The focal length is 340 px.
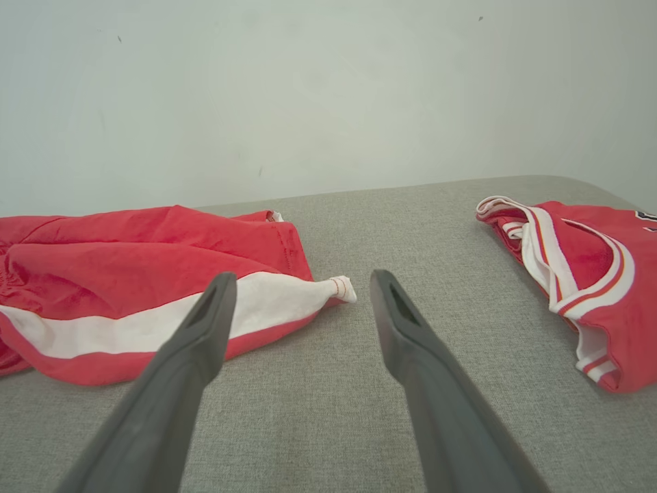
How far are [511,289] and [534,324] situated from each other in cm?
3.7

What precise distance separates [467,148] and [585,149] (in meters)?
0.216

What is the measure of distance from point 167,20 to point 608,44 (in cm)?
70.9

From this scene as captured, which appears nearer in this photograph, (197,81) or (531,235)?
(531,235)

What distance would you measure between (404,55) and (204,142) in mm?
378

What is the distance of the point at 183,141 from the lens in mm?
624

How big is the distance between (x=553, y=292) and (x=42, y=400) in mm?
354

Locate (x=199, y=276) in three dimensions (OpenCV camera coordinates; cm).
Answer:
(-9.4, 2.1, 23.8)

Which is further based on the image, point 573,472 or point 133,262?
point 133,262

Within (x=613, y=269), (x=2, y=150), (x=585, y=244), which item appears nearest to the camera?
(x=613, y=269)

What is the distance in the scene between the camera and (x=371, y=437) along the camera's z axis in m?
0.174

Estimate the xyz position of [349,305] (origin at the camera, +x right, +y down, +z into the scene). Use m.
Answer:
(0.016, 0.045, 0.255)

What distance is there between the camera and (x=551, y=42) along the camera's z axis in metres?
0.552

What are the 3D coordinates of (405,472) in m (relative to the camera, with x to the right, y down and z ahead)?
(0.039, 0.114, 0.160)

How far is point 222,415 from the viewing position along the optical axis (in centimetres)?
19.0

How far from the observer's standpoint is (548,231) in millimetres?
265

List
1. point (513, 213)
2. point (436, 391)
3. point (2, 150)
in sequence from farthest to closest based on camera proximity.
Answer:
point (2, 150)
point (513, 213)
point (436, 391)

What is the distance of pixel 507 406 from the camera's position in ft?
0.596

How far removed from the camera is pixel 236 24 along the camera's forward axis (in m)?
0.544

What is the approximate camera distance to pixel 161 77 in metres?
0.577

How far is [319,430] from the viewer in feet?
0.589

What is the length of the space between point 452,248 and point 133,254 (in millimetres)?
269

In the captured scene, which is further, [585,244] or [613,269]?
[585,244]
